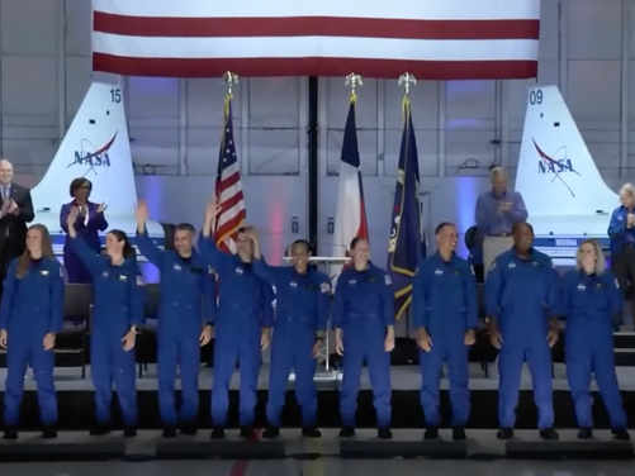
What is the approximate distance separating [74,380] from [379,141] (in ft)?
21.1

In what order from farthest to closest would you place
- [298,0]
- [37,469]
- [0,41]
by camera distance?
[0,41] → [298,0] → [37,469]

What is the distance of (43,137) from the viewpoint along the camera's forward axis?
43.9 feet

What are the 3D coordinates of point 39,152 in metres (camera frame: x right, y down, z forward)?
(-3.61, -1.11, 13.39)

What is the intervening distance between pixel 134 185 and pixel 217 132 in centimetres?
143

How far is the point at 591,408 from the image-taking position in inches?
289

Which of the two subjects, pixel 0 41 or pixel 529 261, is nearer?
pixel 529 261

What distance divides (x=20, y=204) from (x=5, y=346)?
7.18 feet

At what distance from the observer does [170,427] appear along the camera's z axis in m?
7.32

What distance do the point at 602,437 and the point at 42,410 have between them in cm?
398

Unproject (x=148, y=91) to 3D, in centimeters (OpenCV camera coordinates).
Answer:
(-221, -192, 1349)

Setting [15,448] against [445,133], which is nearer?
[15,448]

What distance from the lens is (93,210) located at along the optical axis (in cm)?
915

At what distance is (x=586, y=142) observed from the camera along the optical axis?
44.4ft

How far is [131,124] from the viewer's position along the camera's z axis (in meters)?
13.5

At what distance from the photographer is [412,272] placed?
344 inches

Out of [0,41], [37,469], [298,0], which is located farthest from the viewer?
[0,41]

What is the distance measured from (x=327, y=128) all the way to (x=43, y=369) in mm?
6923

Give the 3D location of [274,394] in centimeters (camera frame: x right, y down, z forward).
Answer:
(-31, 112, 731)

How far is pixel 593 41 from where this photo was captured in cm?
1356

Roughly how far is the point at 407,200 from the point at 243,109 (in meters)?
5.04

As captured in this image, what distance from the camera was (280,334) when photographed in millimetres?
7301

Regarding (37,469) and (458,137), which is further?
(458,137)
